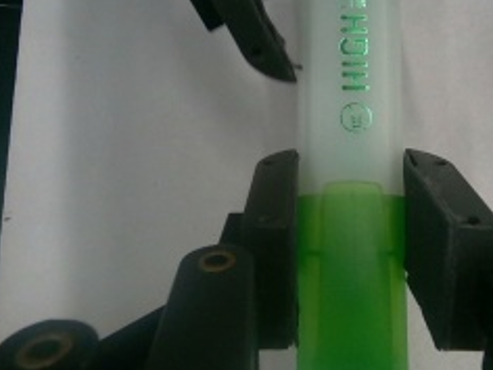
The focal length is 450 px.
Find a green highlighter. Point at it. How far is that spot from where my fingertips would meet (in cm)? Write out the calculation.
Where the fingertips would meet: at (346, 197), depth ≈ 11.2 cm
Green highlighter: at (351, 285), depth ≈ 8.0 cm
Forward = object depth - fingertip depth = 8.0 - 11.2 = -3.2 cm
Right of the fingertips ≈ -0.1 cm
Down from the fingertips ≈ 1.3 cm
Distance = sqrt(forward^2 + right^2 + down^2) = sqrt((-3.2)^2 + (-0.1)^2 + 1.3^2) = 3.5 cm
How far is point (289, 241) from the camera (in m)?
0.073
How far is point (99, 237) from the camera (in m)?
0.147
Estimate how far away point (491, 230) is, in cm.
7.1
